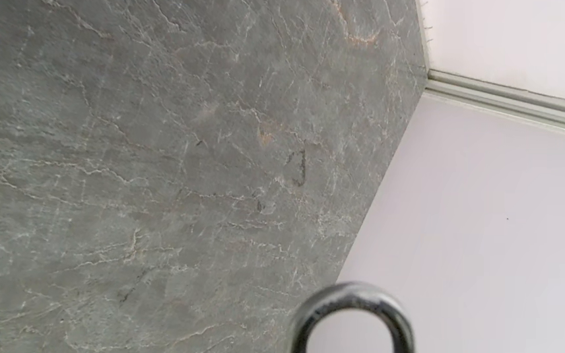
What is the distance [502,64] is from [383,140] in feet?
0.778

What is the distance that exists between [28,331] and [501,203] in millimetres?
609

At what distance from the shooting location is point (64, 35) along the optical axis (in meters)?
0.248

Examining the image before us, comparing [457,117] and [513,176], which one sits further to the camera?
[457,117]

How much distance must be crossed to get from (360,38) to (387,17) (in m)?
0.071

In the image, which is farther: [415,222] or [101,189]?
[415,222]

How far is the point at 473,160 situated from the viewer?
27.30 inches

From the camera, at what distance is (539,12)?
1.789 feet

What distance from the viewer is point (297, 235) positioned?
1.686 feet

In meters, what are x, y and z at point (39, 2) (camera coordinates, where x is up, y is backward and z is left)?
(0.081, -0.234, 0.117)

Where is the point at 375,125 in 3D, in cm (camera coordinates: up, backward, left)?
(6.7, -60.1, -13.2)

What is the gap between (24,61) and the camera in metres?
0.238

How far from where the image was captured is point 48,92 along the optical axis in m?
0.251

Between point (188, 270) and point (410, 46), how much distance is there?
43.0 centimetres

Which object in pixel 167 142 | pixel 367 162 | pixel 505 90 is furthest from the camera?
pixel 505 90

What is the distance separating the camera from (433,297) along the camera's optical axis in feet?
2.084

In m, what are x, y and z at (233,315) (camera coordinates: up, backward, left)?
(-0.127, -0.456, 0.044)

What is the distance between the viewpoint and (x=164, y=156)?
0.326 meters

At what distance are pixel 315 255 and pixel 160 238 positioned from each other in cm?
26.1

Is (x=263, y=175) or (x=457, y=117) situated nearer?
(x=263, y=175)

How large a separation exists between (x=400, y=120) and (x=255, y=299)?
13.68 inches

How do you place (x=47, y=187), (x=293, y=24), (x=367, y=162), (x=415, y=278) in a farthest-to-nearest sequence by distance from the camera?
1. (x=415, y=278)
2. (x=367, y=162)
3. (x=293, y=24)
4. (x=47, y=187)

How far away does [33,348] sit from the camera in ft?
0.959
